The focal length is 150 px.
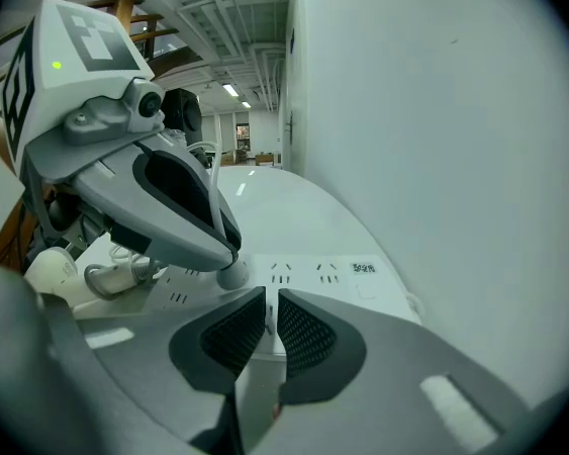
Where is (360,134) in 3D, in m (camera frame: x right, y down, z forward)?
(0.145, -0.170, 0.244)

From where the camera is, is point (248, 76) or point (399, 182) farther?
point (248, 76)

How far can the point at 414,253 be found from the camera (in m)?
0.151

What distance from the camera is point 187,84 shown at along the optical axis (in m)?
2.186

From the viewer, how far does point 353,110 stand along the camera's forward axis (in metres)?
0.247

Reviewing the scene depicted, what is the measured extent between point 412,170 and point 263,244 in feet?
0.717

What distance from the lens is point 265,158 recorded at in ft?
12.924

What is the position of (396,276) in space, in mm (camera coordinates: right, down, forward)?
(144, 64, 172)

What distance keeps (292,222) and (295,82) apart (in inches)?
45.00

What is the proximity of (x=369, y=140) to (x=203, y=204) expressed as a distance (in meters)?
0.269

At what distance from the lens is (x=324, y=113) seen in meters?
0.402

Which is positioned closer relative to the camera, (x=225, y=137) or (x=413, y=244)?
(x=413, y=244)

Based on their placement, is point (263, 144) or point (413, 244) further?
point (263, 144)

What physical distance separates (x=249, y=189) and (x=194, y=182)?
32.6 centimetres

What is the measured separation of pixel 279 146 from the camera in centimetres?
384.6

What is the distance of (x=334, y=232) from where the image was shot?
0.828 feet

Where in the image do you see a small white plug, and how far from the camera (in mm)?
(232, 274), 126 mm

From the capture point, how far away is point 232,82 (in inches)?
98.68
